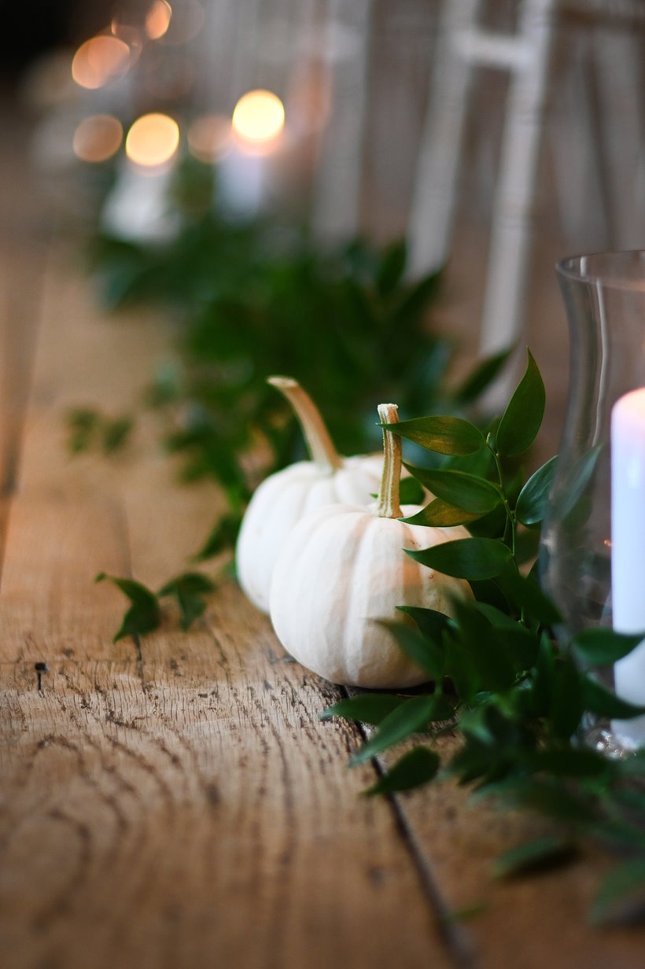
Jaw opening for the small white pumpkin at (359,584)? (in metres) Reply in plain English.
To grasp the small white pumpkin at (359,584), the gripper must open about 0.064 metres.

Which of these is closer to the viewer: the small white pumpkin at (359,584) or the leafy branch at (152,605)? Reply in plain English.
Of the leafy branch at (152,605) and the small white pumpkin at (359,584), the one nearer the lens is the small white pumpkin.

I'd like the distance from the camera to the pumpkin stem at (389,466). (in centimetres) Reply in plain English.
The pumpkin stem at (389,466) has a depth from the camera of 56.1 centimetres.

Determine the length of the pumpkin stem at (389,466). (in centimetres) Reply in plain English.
At full length, the pumpkin stem at (389,466) measures close to 4.2 centimetres.

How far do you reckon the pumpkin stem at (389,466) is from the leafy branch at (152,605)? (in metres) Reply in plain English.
The Euclidean distance from the pumpkin stem at (389,466) to the leafy branch at (152,605) measures 0.135 metres.

